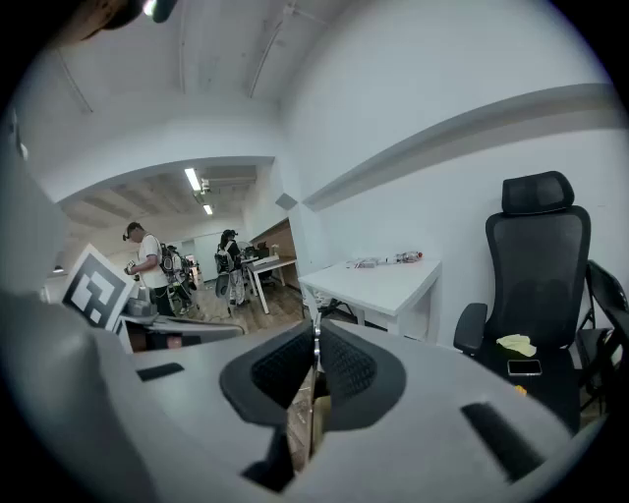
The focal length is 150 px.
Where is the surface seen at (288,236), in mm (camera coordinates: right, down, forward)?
(-524, -257, 2872)

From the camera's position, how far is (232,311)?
2.56m

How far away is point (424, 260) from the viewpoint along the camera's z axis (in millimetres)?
830

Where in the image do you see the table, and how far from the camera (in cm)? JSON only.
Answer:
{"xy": [383, 281], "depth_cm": 71.5}

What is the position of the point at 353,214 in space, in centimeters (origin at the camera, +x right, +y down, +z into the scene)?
(35.1, -31.9, 131.3)

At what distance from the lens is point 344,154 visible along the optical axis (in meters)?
1.02

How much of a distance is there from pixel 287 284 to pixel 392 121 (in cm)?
354.9

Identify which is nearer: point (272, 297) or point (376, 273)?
point (376, 273)

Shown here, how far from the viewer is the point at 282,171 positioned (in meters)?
1.68

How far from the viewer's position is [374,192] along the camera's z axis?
3.471ft

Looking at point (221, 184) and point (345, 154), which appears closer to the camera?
point (345, 154)

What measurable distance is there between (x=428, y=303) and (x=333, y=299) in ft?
2.60

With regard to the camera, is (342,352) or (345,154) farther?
(345,154)

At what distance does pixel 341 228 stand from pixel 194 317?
3426 millimetres

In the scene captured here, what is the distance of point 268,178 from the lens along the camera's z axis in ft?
9.21

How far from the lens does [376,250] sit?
118.0 centimetres

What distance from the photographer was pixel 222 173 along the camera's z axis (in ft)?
10.39

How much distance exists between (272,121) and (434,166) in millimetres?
2107
